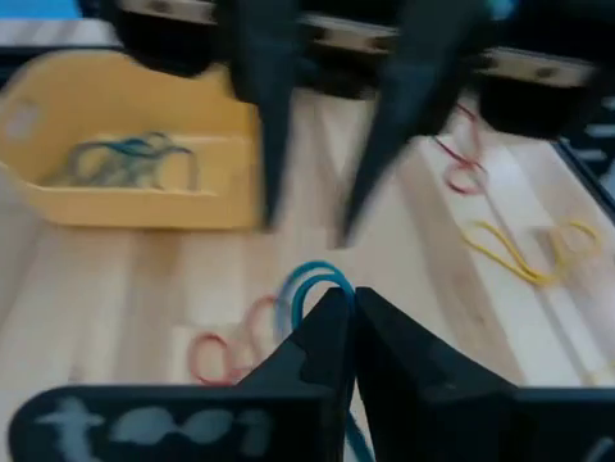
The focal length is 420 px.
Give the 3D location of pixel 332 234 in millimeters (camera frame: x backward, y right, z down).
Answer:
(-337, 20, 3)

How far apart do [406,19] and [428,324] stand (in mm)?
214

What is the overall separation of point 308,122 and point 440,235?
0.190m

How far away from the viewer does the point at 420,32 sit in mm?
121

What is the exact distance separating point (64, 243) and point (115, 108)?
140 mm

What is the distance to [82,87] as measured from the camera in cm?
36.7

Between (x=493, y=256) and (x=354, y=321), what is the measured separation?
0.907 ft

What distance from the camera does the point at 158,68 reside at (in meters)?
0.174

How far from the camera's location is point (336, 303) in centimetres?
9.4

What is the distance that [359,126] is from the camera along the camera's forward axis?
0.441 meters

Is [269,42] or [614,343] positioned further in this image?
[614,343]

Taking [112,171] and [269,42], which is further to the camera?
[112,171]

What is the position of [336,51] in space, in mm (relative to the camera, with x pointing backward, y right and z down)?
(-153, 11, -66)

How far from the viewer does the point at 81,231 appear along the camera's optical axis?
328 mm

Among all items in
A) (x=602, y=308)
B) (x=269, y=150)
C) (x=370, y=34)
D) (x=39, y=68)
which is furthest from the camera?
(x=39, y=68)

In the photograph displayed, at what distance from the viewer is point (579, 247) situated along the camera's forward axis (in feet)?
1.108

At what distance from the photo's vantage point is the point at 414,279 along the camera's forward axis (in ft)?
1.017
